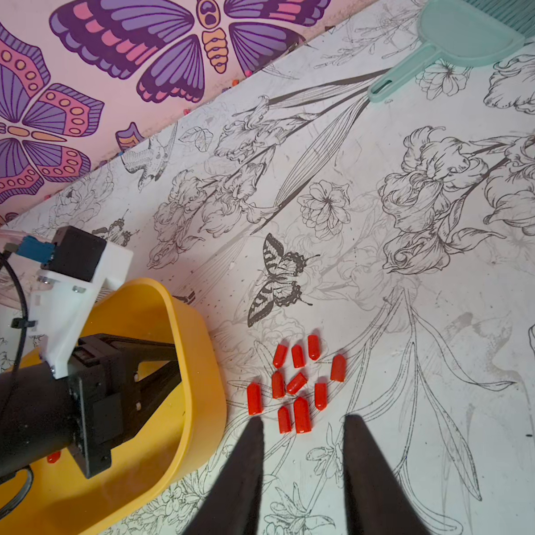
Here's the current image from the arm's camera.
How far in the gripper's pointing direction does the yellow tray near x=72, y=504 lie beyond the fingertips? Reply in plain English.
=> Around 10 centimeters forward.
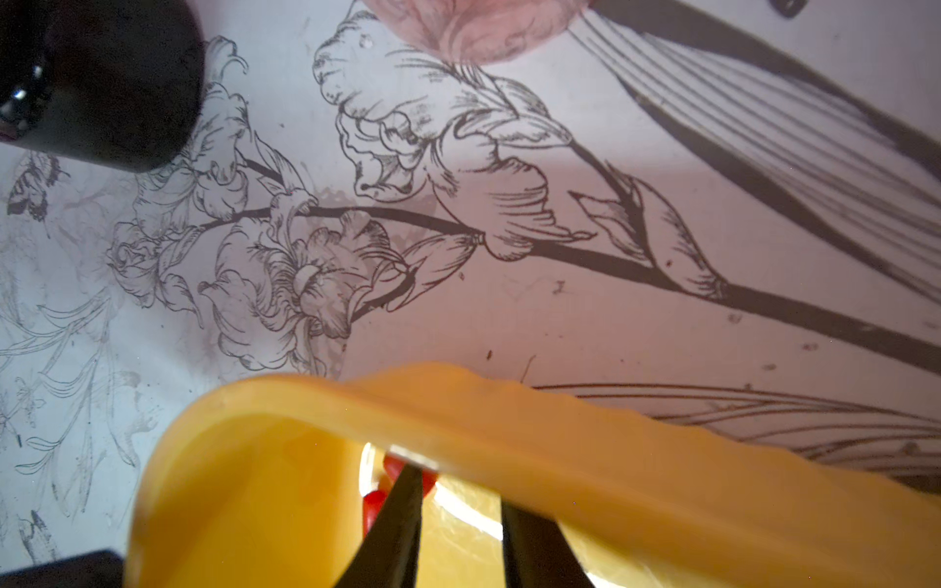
How far in the gripper's pointing direction does the glossy black vase lie beyond the fingertips? Reply in plain English.
=> Around 9 centimeters forward.
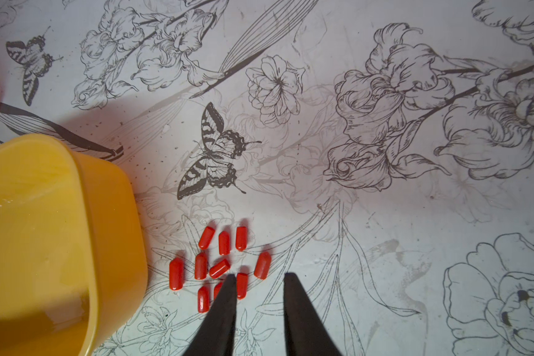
How far in the gripper's pointing direction does the yellow tray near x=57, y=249 lie beyond the fingertips? Reply in plain English.
=> Around 9 centimeters forward.
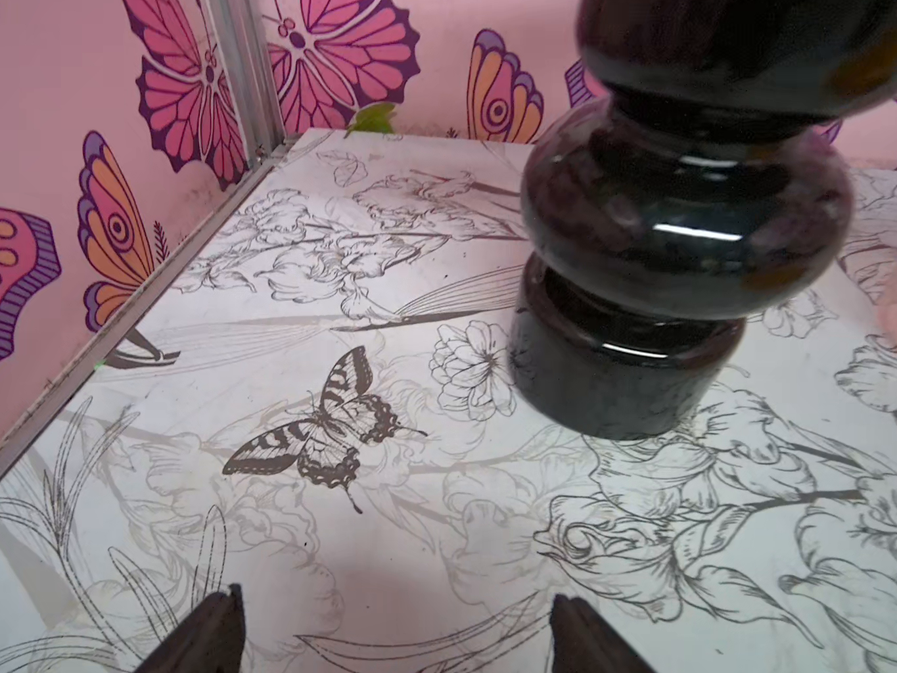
How far in the gripper's pointing direction does the glossy black vase lie beyond the fingertips? Reply in plain English.
=> Around 7 centimeters forward.
